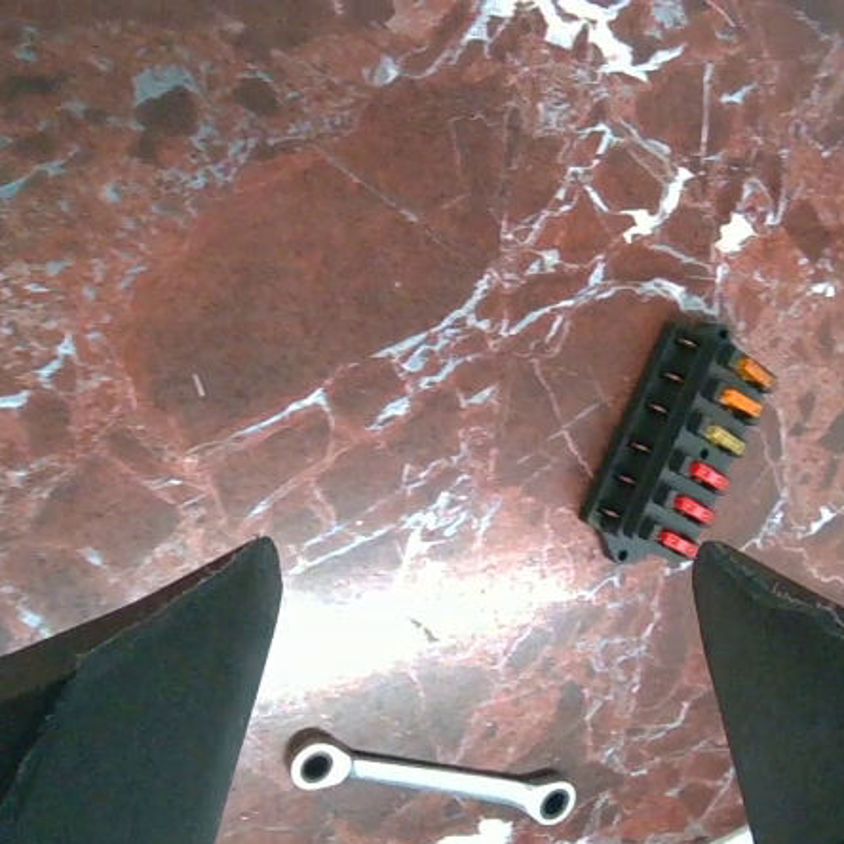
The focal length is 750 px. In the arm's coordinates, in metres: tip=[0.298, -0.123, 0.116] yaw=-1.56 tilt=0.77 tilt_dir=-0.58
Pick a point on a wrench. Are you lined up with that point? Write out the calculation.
Wrench: pixel (320, 761)
Spot straight below the gripper: (299, 430)
Error right in the image ≈ -0.003 m
Error up in the image ≈ -0.127 m
Image right, in the arm's axes = (cos(yaw), sin(yaw)) = (cos(-1.56), sin(-1.56)) = (0.011, -1.000)
Image up, in the arm's axes = (-sin(yaw), cos(yaw)) = (1.000, 0.011)
Move = error right * image right + error up * image up = -0.003 * (0.011, -1.000) + (-0.127) * (1.000, 0.011) = (-0.127, 0.002) m
New position = tip + move = (0.298, -0.123) + (-0.127, 0.002) = (0.171, -0.121) m
Length of the move = sqrt((-0.127)^2 + 0.002^2) = 0.127 m
Lined up (within 0.02 m)? 0.127 >= 0.02, so no
